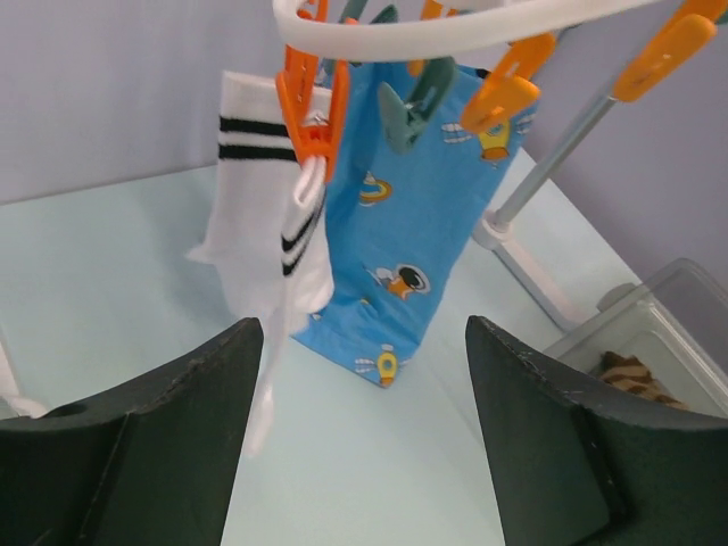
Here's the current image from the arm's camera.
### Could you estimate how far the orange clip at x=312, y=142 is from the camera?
The camera is 20.0 centimeters from the orange clip at x=312, y=142.

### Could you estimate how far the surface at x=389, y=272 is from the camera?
The camera is 42.2 centimeters from the surface at x=389, y=272.

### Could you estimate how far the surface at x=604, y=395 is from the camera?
The camera is 8.2 centimeters from the surface at x=604, y=395.

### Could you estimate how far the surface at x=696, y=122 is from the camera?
The camera is 64.3 centimeters from the surface at x=696, y=122.

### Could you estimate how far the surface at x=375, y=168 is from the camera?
The camera is 35.3 centimeters from the surface at x=375, y=168.

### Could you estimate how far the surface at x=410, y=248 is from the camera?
The camera is 39.2 centimeters from the surface at x=410, y=248.

